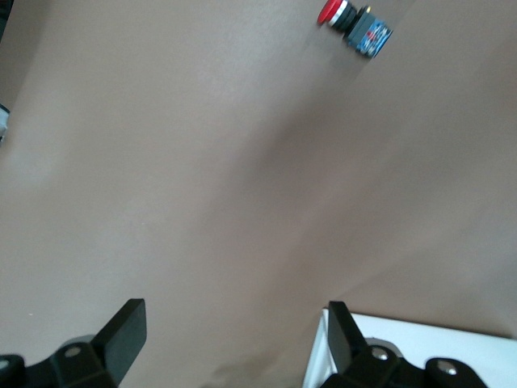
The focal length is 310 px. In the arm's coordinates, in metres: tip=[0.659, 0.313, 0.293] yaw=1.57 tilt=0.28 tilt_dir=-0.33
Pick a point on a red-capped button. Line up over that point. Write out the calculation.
Red-capped button: at (329, 15)
Going straight down, the gripper lands at: (269, 159)
Error right in the image ≈ 0.068 m
Error up in the image ≈ 0.172 m
Image right, in the arm's axes = (cos(yaw), sin(yaw)) = (cos(1.57), sin(1.57)) = (0.001, 1.000)
Image up, in the arm's axes = (-sin(yaw), cos(yaw)) = (-1.000, 0.001)
Move = error right × image right + error up × image up = 0.068 × (0.001, 1.000) + 0.172 × (-1.000, 0.001) = (-0.172, 0.068) m
New position = tip + move = (0.659, 0.313) + (-0.172, 0.068) = (0.487, 0.381) m
Length of the move = √((-0.172)² + 0.068²) = 0.185 m
Lined up before moving (within 0.02 m)? 0.185 ≥ 0.02, so no
